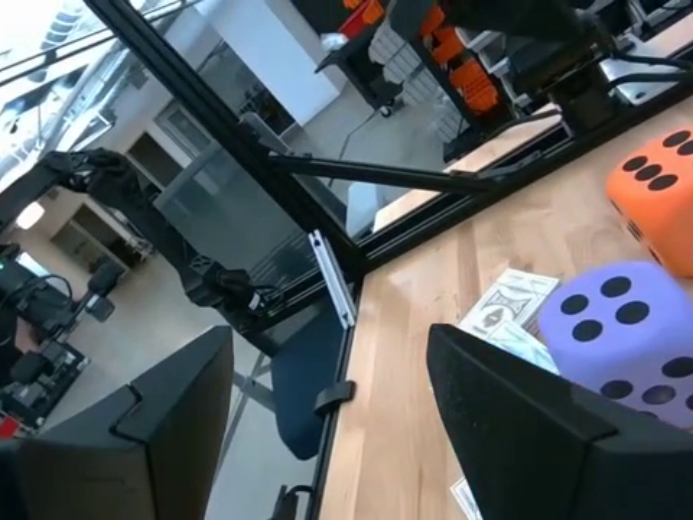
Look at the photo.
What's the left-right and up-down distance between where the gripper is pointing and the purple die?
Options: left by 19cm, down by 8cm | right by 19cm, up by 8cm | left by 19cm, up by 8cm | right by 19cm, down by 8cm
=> right by 19cm, down by 8cm
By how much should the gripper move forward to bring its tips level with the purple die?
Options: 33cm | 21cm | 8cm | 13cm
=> 13cm
